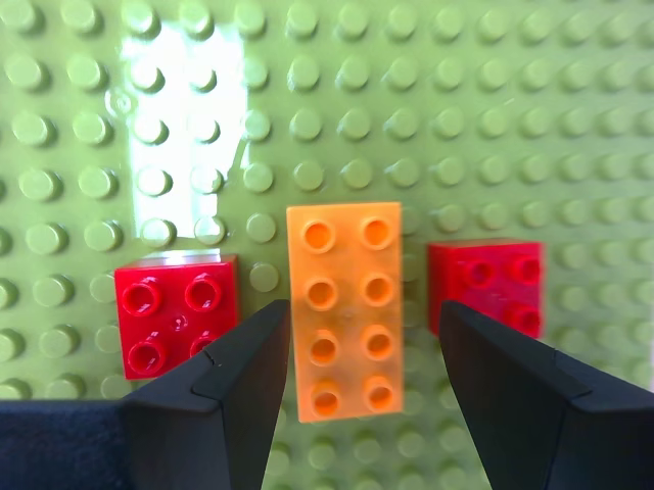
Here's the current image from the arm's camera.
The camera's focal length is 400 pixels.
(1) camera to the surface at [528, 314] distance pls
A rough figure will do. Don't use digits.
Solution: five inches
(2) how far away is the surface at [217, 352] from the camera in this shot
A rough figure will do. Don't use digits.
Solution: three inches
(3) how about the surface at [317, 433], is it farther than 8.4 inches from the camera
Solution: no
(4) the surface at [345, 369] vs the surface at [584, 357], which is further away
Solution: the surface at [584, 357]
